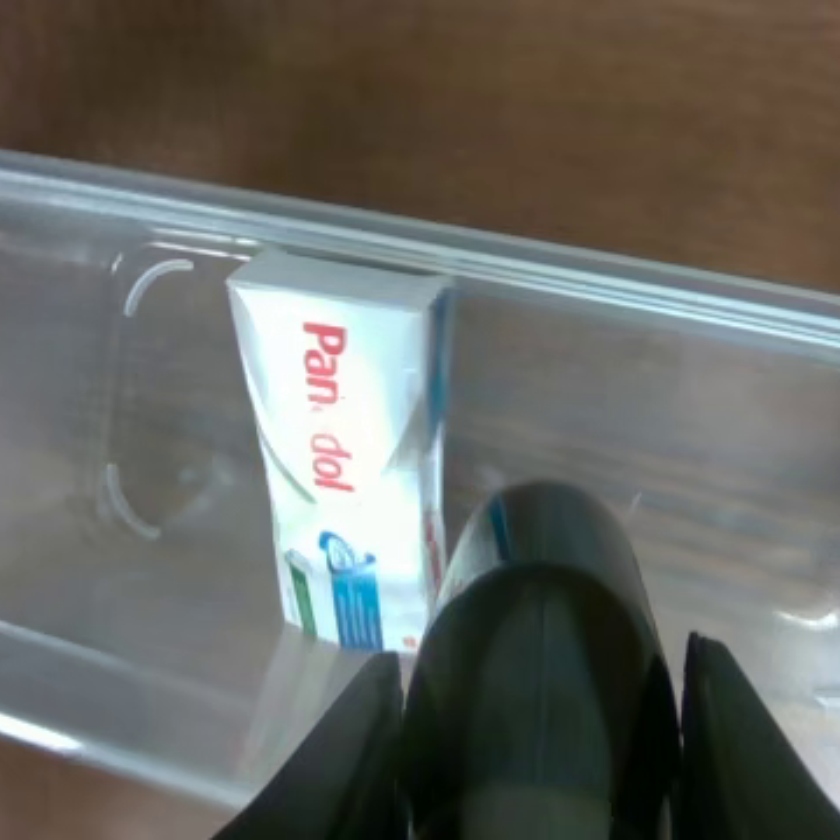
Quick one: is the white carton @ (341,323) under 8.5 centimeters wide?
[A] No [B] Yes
B

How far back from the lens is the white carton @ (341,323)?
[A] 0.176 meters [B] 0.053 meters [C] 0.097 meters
A

